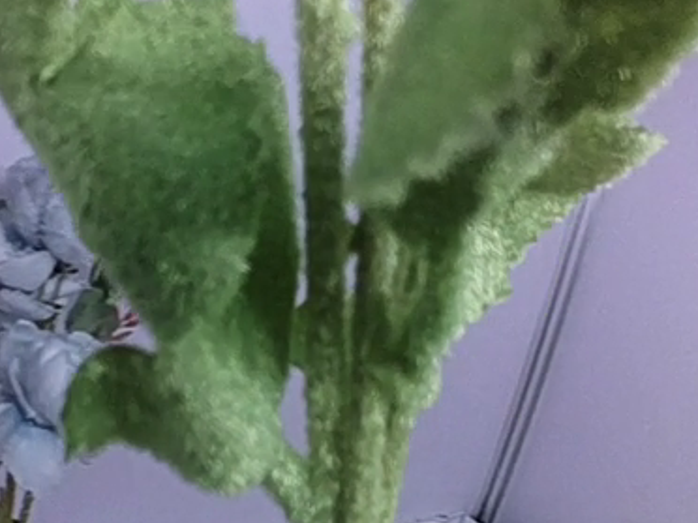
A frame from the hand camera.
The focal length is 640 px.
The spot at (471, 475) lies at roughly 956 millimeters from the camera.
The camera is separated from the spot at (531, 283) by 923 millimeters.
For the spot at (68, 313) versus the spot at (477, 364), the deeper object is the spot at (477, 364).
